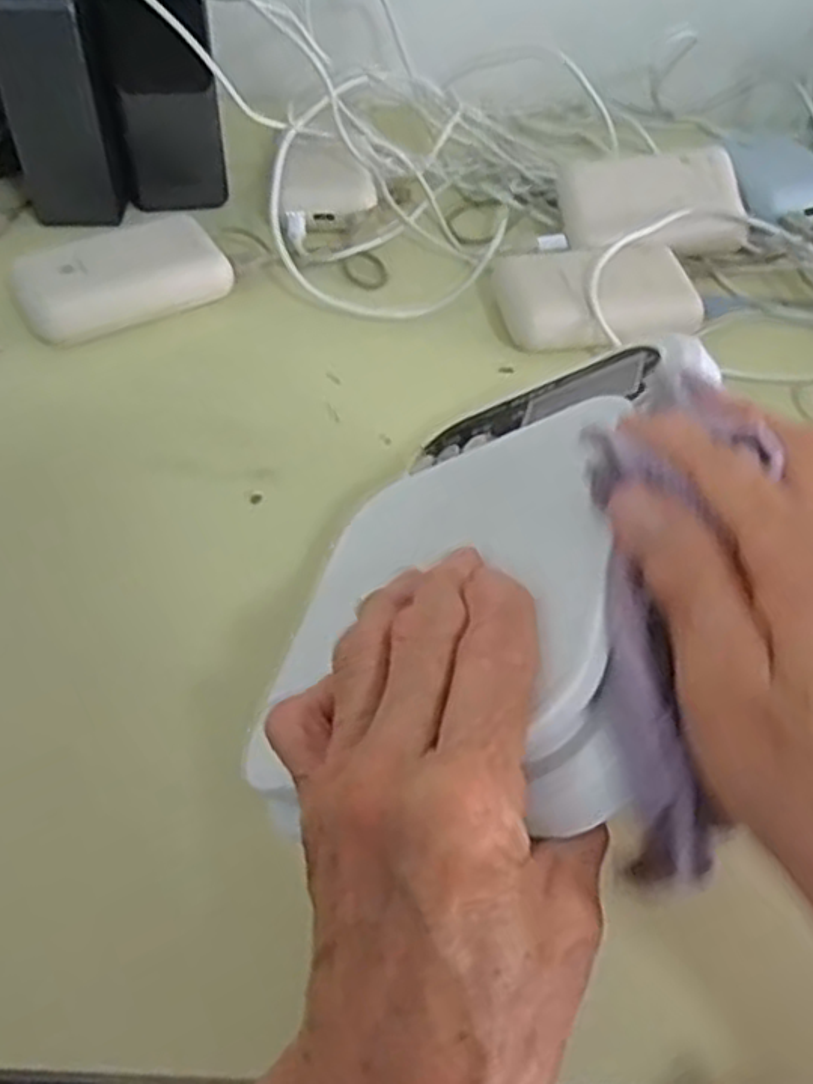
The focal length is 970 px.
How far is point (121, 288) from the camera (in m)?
0.49
